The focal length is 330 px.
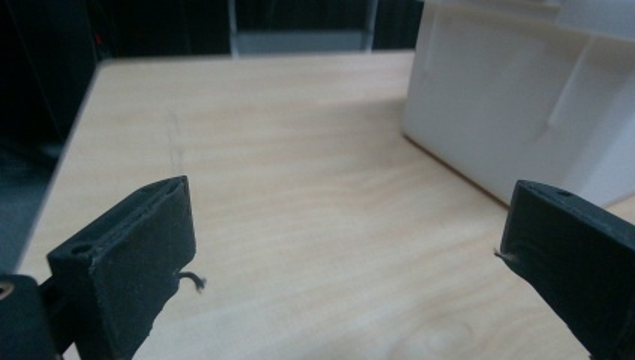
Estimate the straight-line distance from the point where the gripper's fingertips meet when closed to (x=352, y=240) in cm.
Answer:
8.9

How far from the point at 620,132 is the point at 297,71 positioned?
378 mm

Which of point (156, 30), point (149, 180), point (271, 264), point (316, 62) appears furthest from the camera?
point (156, 30)

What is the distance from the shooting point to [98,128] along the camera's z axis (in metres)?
0.30

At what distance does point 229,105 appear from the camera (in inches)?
14.02

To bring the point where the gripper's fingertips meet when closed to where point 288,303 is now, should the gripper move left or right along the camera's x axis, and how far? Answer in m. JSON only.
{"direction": "left", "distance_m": 0.024}

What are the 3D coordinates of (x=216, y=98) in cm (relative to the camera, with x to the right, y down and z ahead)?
(-11.6, -9.4, 37.3)

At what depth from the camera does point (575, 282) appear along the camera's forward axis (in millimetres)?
70

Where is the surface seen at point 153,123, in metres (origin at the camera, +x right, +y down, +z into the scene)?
(-0.157, -0.054, 0.310)

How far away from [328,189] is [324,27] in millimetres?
1386

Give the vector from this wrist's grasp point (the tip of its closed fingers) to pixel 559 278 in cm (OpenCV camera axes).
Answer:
(4.6, 1.5, -4.0)

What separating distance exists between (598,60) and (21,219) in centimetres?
129.0

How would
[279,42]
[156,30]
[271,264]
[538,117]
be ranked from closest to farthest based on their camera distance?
[271,264] < [538,117] < [156,30] < [279,42]

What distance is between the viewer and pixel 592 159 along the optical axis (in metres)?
0.19

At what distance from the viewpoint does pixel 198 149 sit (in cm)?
27.6

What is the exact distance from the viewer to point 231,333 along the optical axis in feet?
0.47

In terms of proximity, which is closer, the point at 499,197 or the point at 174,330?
the point at 174,330

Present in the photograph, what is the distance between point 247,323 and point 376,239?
8.9 cm

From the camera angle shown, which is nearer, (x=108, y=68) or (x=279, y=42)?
(x=108, y=68)

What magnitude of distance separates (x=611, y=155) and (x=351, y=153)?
172 mm

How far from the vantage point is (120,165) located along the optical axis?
0.25 m

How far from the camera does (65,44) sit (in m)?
1.04

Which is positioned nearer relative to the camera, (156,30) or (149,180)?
(149,180)

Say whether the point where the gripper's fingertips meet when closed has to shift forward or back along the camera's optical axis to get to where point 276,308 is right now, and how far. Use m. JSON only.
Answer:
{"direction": "forward", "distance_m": 0.042}

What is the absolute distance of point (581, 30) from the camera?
179 mm

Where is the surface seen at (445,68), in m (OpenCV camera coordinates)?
(0.101, -0.088, 0.256)

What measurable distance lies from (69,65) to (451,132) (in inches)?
50.47
